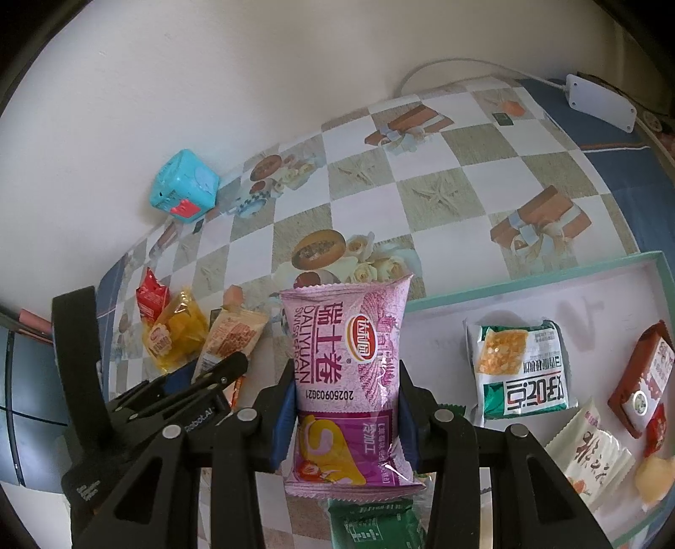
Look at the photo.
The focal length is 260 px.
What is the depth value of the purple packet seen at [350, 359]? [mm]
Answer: Around 98 millimetres.
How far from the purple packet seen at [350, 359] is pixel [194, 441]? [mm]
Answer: About 66 millimetres apart.
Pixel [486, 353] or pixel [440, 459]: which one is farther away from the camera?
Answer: Farther: pixel [486, 353]
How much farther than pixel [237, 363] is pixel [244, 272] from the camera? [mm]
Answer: Around 71 millimetres deeper.
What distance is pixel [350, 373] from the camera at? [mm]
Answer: Its depth is about 96 millimetres.
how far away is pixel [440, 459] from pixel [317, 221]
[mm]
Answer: ~226 millimetres
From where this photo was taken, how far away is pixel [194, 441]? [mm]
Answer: Looks like 67 millimetres.
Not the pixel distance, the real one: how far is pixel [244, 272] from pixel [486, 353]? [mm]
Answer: 235 millimetres or so.
